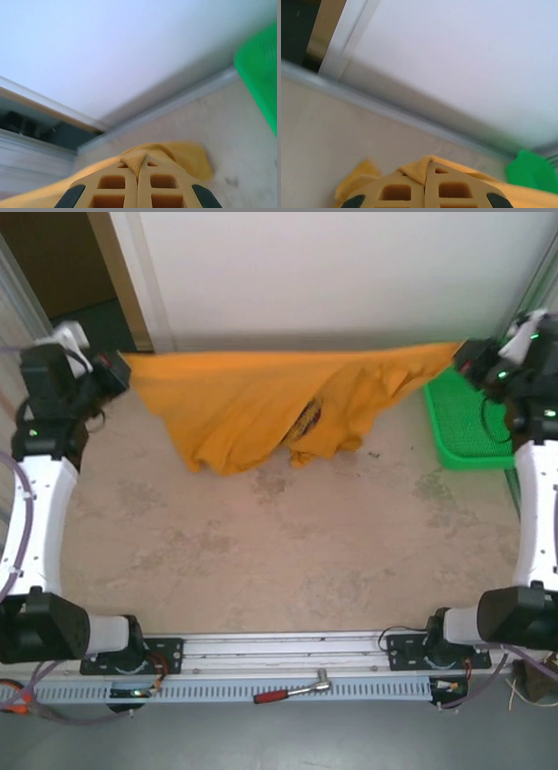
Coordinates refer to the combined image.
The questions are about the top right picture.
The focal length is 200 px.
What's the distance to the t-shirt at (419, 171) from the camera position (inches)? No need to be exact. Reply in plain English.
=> The range from the camera to the t-shirt at (419, 171) is 3 in.
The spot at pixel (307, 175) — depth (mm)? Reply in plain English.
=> In this image, the depth of the spot at pixel (307, 175) is roughly 387 mm.
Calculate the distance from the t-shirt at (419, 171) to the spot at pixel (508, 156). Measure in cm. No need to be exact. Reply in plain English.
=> Taking depth into account, the t-shirt at (419, 171) and the spot at pixel (508, 156) are 92 cm apart.
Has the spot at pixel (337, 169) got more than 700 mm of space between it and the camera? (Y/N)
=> N
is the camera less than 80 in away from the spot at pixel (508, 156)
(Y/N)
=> Y
